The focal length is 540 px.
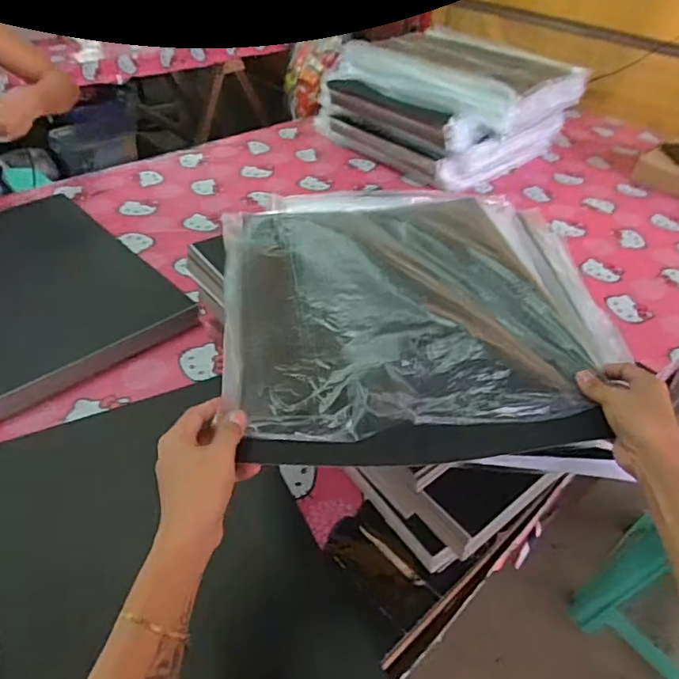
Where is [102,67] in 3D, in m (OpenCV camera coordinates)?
(-0.992, -1.137, 2.277)

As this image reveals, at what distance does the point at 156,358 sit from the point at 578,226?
39.07 inches

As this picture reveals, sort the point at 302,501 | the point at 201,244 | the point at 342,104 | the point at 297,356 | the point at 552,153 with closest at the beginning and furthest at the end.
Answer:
1. the point at 297,356
2. the point at 302,501
3. the point at 201,244
4. the point at 342,104
5. the point at 552,153

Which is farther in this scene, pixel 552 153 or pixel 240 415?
pixel 552 153

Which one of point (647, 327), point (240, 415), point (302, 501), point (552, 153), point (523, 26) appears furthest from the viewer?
point (523, 26)

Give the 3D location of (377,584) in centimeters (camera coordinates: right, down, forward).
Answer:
(4.4, 28.4, 63.1)

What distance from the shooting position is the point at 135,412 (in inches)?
32.01

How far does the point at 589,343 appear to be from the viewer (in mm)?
712

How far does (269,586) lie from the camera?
0.593 meters

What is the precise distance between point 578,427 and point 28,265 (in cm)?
124.9

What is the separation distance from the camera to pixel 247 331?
0.637 m

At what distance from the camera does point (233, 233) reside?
0.829 m

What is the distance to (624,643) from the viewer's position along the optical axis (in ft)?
4.627

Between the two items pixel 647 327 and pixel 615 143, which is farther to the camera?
pixel 615 143

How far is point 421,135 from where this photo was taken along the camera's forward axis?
4.377ft

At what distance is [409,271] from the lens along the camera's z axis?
68.8 cm

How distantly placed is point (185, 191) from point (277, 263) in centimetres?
68.2

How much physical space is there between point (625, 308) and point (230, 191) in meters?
0.923

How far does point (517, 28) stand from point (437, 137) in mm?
1273

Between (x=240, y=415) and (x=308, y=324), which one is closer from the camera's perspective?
(x=240, y=415)

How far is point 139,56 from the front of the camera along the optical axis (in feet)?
7.621

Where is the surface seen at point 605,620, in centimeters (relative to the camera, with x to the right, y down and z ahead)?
(70.7, 74.7, 145.0)

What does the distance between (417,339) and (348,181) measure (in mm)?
953
